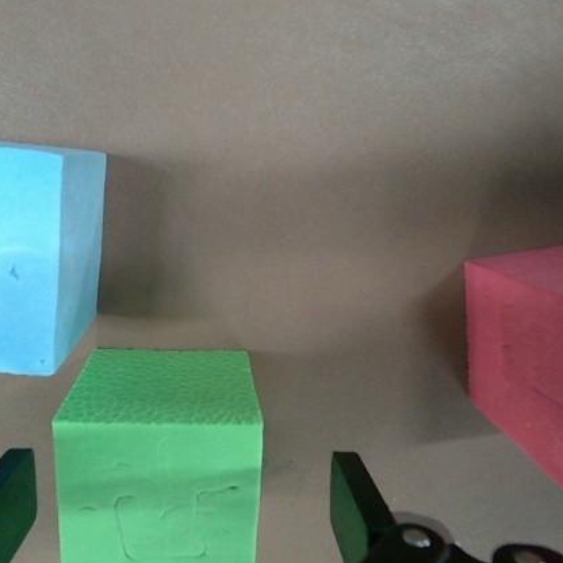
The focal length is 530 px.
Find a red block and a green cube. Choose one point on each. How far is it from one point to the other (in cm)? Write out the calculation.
Red block: at (555, 313), depth ~ 14.7 cm
Green cube: at (159, 428), depth ~ 15.0 cm
Offset in the image plane ~ 11.7 cm
Depth offset = 15.0 - 14.7 = 0.3 cm
Distance = sqrt(offset in the image plane**2 + depth offset**2) = sqrt(11.7**2 + 0.3**2) = 11.7 cm
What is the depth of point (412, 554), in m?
0.101
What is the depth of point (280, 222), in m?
0.193
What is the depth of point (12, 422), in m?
0.211
